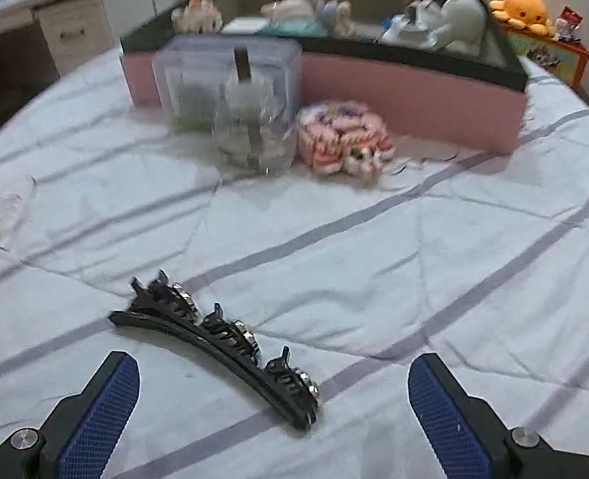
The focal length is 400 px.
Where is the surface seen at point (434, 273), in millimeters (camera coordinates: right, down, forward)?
(62, 14, 165)

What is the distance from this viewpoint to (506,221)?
186 mm

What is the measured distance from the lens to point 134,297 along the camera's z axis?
160 millimetres

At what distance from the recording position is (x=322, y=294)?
0.161 metres

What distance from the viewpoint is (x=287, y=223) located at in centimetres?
18.9

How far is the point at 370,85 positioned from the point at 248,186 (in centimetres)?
9.6

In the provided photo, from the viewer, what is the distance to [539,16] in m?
0.850

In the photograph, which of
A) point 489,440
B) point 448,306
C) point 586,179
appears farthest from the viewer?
point 586,179

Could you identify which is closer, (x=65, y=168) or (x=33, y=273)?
(x=33, y=273)

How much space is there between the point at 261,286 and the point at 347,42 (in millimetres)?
148

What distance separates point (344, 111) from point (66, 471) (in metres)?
0.216

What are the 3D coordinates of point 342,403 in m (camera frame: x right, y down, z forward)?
(0.017, 0.057, 0.129)

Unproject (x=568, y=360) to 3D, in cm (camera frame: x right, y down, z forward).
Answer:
(11.6, 4.9, 13.2)

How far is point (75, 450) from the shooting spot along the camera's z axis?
0.066 m

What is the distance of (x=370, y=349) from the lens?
14.3cm

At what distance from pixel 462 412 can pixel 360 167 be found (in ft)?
0.473

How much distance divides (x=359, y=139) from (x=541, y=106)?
0.195 meters

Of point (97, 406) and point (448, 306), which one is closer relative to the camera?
point (97, 406)

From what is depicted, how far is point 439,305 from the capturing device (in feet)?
0.507

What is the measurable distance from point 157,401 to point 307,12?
1.067ft

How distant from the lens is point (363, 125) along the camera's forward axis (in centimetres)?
21.1

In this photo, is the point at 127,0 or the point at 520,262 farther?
the point at 127,0

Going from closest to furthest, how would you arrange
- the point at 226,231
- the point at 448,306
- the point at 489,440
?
the point at 489,440, the point at 448,306, the point at 226,231
